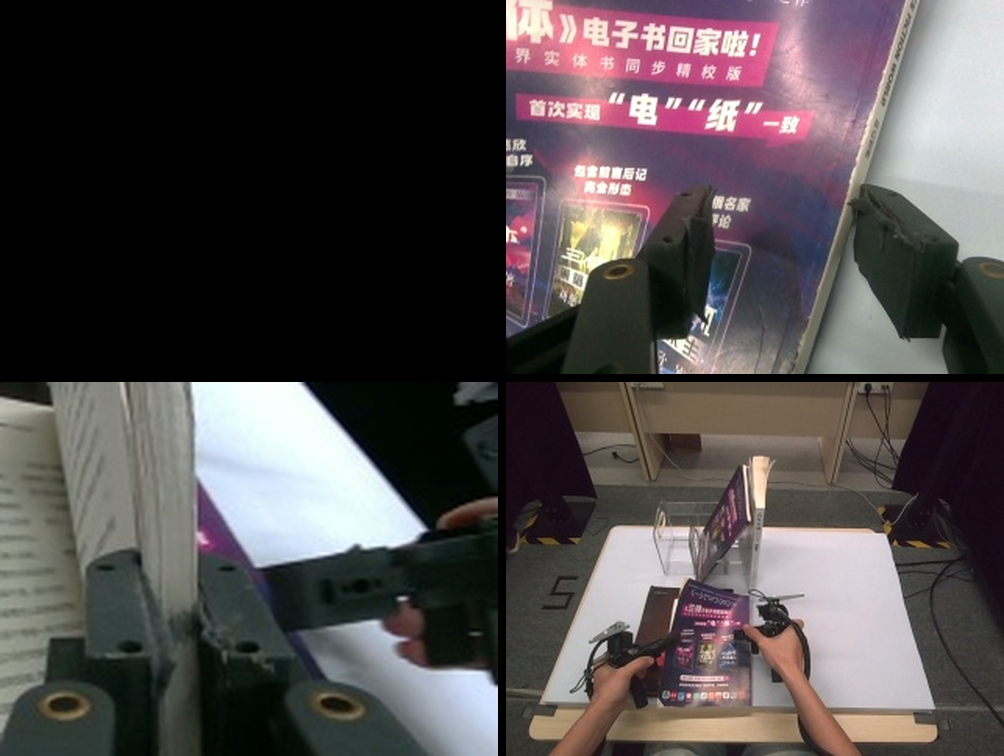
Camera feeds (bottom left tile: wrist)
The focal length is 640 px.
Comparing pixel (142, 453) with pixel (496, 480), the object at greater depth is pixel (496, 480).
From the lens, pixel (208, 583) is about 9.8 centimeters away.
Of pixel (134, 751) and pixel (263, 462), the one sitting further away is pixel (263, 462).
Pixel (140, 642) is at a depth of 8.0 centimeters.
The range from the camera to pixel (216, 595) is 9.4 centimeters.
